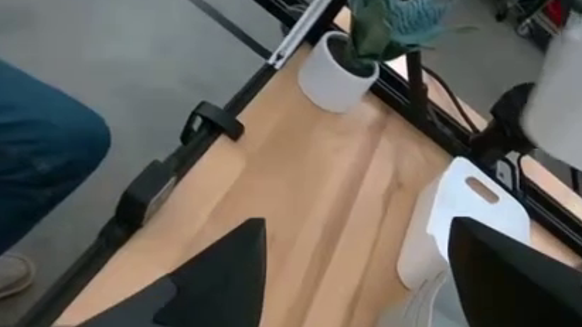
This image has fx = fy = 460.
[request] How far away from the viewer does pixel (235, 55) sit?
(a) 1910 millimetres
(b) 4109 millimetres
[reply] (a) 1910 millimetres
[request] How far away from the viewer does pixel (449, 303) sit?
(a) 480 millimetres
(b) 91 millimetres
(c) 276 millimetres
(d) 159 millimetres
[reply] (a) 480 millimetres
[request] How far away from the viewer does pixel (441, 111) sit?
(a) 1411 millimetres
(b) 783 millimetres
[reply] (b) 783 millimetres
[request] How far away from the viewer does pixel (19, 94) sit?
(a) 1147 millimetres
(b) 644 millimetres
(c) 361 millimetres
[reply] (b) 644 millimetres
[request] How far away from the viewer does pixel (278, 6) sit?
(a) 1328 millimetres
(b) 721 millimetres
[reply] (b) 721 millimetres
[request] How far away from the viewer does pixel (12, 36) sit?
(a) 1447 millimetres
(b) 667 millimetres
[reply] (a) 1447 millimetres
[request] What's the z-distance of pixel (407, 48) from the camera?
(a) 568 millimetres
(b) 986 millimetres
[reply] (a) 568 millimetres
